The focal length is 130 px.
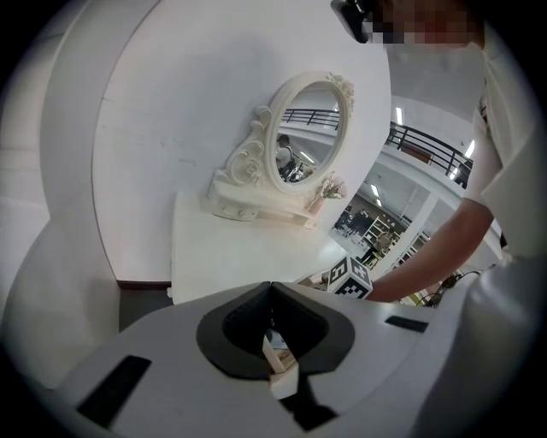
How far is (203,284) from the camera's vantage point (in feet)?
0.728

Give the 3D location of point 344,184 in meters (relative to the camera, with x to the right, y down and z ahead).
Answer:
(0.436, -0.216, 0.708)

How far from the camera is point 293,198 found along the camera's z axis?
0.750 m

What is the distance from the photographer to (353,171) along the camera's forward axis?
945 millimetres

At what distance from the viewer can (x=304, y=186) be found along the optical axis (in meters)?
0.738

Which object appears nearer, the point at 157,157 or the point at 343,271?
the point at 343,271

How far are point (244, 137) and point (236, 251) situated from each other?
41.5 centimetres

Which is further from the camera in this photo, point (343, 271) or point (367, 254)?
point (367, 254)

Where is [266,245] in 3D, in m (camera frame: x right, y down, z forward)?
(-0.020, 0.091, 0.443)

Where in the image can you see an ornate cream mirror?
(307, 141)

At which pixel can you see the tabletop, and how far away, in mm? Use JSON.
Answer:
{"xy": [223, 249], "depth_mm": 329}

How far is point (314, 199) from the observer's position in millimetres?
819

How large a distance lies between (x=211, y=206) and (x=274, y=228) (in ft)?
0.941

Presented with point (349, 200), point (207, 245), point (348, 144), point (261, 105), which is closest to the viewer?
point (207, 245)

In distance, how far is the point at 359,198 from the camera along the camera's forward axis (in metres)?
4.607

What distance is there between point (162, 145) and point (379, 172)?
4400mm

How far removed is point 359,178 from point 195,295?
1.452m

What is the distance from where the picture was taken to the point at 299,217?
2.609 ft

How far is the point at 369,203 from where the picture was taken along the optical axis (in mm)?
4325
